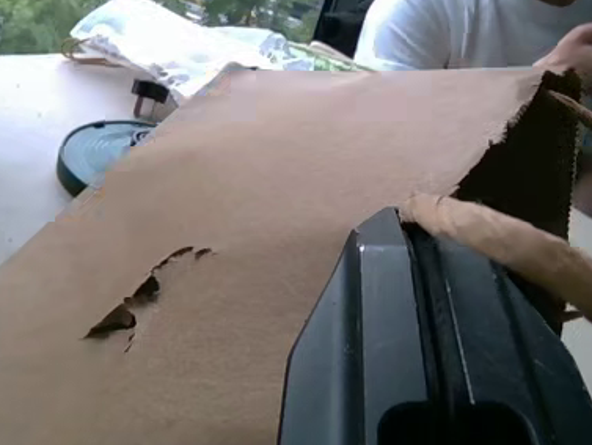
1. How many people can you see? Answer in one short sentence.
I can see one person.
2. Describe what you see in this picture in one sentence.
A black gripper is at a twisted handle of a torn brown paper bag lying on a white table, with a round dark-rimmed object, some crumpled plastic and a person in a white shirt behind it.
3. Roughly how far is the white shirt at (484, 0) from the spot at pixel (27, 128) in the actual scene?
624 millimeters
4. Of the spot at pixel (27, 128) and the spot at pixel (19, 312), is the latter farther from the camera?
no
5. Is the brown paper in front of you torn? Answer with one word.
Yes
6. Find the depth of the white shirt at (484, 0).
821 millimeters
7. What's the distance from my viewpoint to the spot at pixel (74, 313)?
131 millimeters
